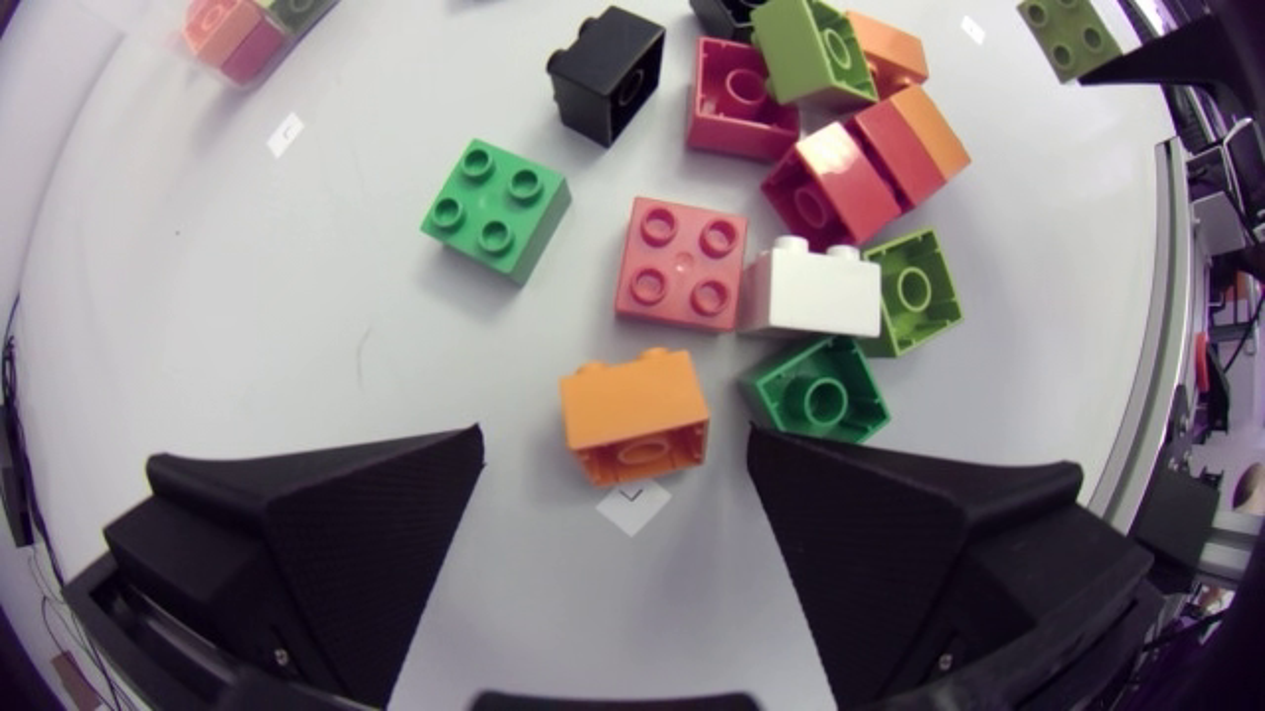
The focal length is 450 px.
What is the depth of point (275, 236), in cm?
13.7
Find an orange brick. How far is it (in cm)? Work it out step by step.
Pixel: (635, 407)
Opposite edges: (566, 433), (703, 400)
Size in the image = √((703 - 566)² + (433 - 400)²) = 141 px
True size ≈ 3.1 cm
Distance from the camera = focal length · true size / size in the image = 450 · 3.1 / 141 = 9.9 cm
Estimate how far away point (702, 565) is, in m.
0.126
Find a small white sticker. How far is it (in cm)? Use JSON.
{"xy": [635, 502], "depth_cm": 12.8}
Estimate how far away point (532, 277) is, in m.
0.134
